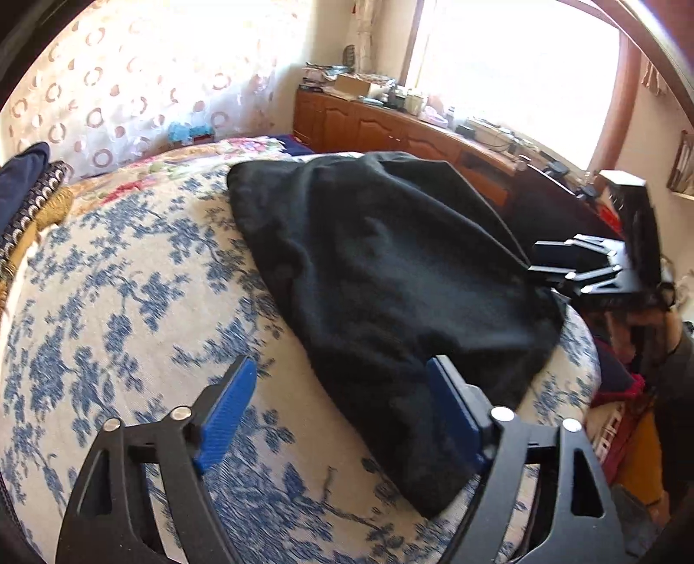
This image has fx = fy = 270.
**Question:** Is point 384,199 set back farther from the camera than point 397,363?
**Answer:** yes

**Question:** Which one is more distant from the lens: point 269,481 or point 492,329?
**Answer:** point 492,329

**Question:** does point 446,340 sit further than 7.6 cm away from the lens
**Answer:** yes

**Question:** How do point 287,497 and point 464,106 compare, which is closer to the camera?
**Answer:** point 287,497

